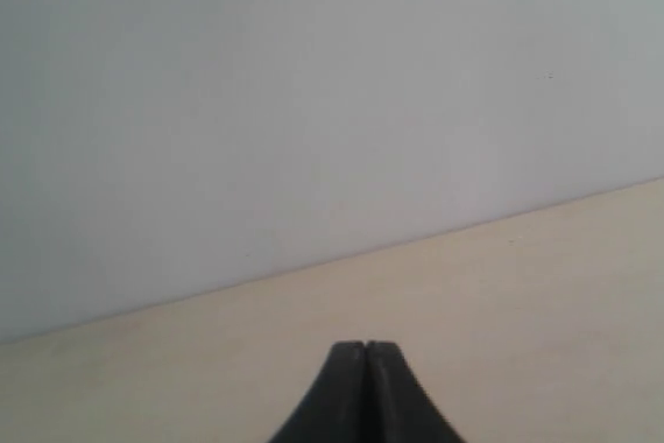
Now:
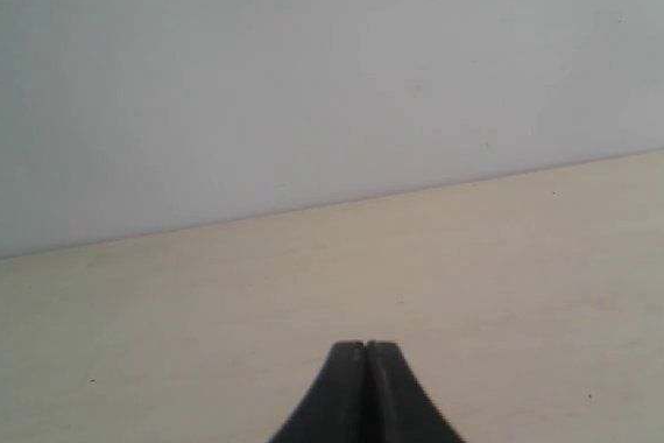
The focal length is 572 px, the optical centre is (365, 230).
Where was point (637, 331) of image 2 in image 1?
[599, 373]
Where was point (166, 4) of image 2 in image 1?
[118, 91]
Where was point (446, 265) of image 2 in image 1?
[412, 322]
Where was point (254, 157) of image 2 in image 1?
[215, 231]
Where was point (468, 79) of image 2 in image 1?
[418, 141]
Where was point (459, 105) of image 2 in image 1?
[412, 165]
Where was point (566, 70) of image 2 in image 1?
[509, 126]
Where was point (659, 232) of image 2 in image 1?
[612, 273]
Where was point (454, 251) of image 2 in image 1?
[419, 307]
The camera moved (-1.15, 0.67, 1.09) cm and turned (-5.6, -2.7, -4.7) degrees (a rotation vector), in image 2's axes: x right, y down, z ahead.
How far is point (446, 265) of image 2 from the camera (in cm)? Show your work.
Match in image 1: (412, 322)
Lens distortion: small
Without the rotation = (412, 322) rotated by (5.6, 2.7, 4.7) degrees = (433, 270)
Parallax in x = 433 - 446 = -13 px
Pixels from centre = 433 - 365 = 68 px
Depth = (focal length * move right - pixels from centre * move ahead) / parallax = (572 * (-1.15) - 68 * 1.09) / (-13) = (-657.8 - 74.12) / (-13) = -731.92 / (-13) = 56.3 cm
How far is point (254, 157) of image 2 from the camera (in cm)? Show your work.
Match in image 1: (215, 231)
Lens distortion: small
Without the rotation = (215, 231) rotated by (5.6, 2.7, 4.7) degrees = (245, 164)
Parallax in x = 245 - 254 = -9 px, too small to triangulate
Depth: about 67.5 cm
